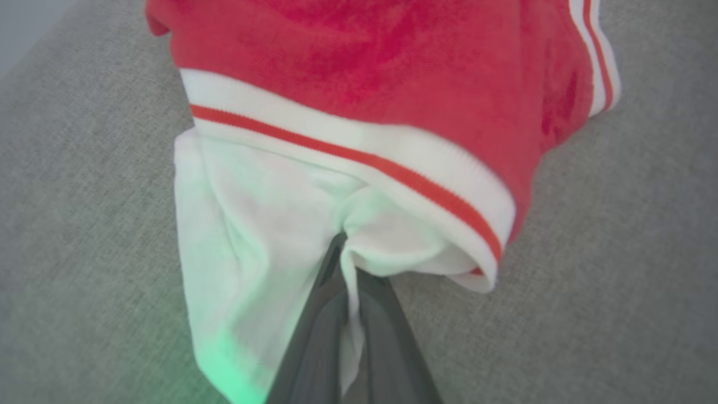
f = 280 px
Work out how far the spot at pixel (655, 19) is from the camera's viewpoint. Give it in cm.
11.5 cm
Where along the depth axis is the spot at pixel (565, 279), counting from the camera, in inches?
3.7 in
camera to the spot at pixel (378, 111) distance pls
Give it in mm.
88 mm
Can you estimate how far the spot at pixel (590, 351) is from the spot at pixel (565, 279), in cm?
2.4 cm
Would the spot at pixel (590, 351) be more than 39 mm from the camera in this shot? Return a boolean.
true
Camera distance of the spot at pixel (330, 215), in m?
0.091 m
